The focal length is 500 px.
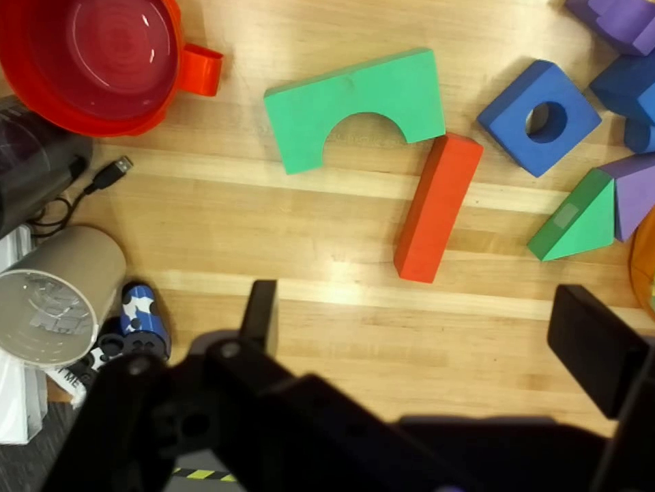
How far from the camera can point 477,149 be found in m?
0.461

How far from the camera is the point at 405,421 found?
10.0 cm

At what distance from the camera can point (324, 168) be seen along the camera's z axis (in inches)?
19.59

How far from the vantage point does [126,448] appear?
83mm

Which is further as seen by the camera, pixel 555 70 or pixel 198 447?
pixel 555 70

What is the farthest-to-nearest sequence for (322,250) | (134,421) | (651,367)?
(322,250) > (651,367) > (134,421)

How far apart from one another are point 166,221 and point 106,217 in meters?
0.058

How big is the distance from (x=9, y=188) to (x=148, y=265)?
0.655 feet

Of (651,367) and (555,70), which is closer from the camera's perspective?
(651,367)

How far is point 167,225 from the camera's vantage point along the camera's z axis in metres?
0.513

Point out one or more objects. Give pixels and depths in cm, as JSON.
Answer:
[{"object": "red block", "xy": [438, 205], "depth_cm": 48.0}, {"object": "green arch block", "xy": [359, 102], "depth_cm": 43.6}, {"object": "green triangle block", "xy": [577, 219], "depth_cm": 49.9}, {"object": "purple triangle block", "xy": [648, 191], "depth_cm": 49.1}, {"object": "wooden table", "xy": [215, 205], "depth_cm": 50.7}]

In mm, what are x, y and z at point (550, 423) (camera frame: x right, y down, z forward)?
(43, 34, 96)

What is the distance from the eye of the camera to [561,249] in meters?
0.514

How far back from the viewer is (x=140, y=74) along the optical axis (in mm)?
445

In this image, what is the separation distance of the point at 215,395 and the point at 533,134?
0.461m

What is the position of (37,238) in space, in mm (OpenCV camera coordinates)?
(-291, -8, 502)

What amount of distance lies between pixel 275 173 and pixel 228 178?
0.047 meters

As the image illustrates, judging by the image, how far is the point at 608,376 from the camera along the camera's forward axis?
0.130m
